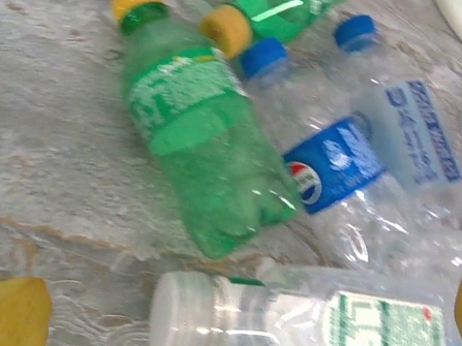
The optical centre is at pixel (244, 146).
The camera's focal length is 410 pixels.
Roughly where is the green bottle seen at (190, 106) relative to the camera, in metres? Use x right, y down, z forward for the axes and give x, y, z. (-0.026, -0.019, 0.196)
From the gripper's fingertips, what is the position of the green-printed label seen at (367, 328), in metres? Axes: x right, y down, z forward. (0.058, 0.054, 0.103)
